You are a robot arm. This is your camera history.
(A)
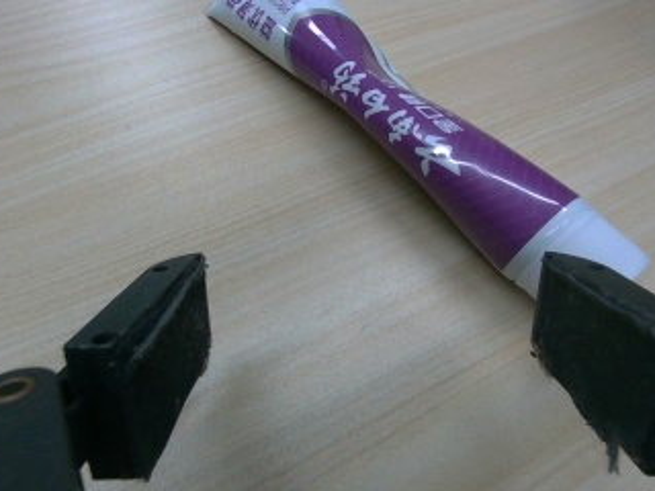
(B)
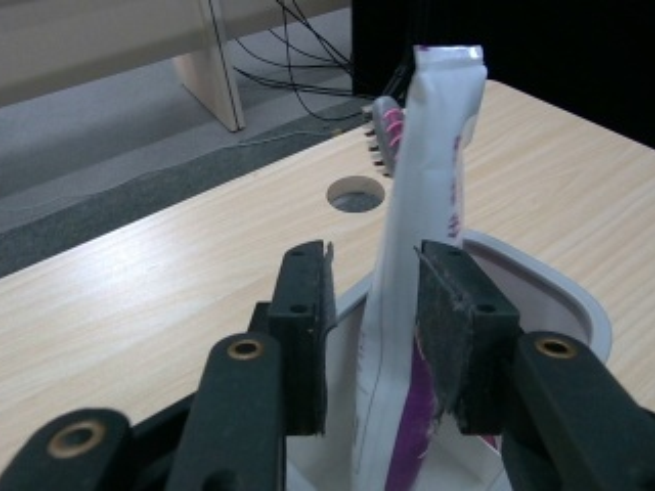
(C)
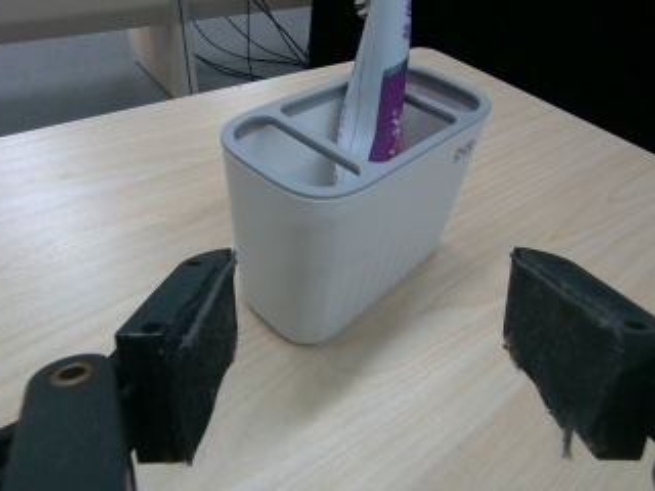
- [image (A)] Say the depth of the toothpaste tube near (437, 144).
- 128 mm
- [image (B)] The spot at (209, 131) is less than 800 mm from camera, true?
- No
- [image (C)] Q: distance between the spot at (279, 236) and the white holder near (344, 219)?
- 32 mm
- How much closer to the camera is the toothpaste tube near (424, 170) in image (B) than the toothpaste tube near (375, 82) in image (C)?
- 147 mm
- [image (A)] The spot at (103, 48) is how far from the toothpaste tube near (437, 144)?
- 150 mm
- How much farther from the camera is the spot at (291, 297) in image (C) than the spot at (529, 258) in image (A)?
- 110 mm
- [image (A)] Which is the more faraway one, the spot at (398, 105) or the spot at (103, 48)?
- The spot at (103, 48)
